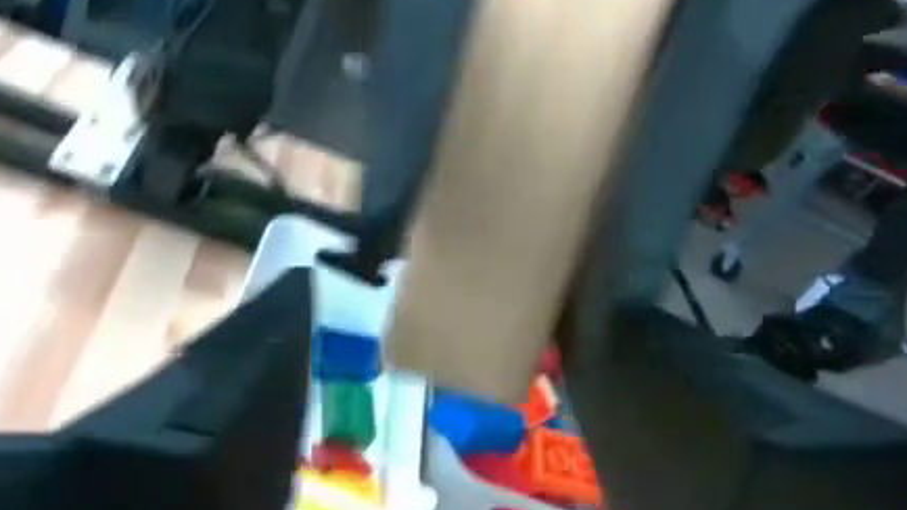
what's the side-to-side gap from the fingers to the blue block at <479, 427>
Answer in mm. right by 55 millimeters
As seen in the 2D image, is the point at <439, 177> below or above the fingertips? above
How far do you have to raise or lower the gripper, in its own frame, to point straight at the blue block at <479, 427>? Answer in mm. down by 216 millimeters
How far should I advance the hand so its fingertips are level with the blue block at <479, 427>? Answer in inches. around 9.1 inches
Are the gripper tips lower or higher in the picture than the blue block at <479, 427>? higher
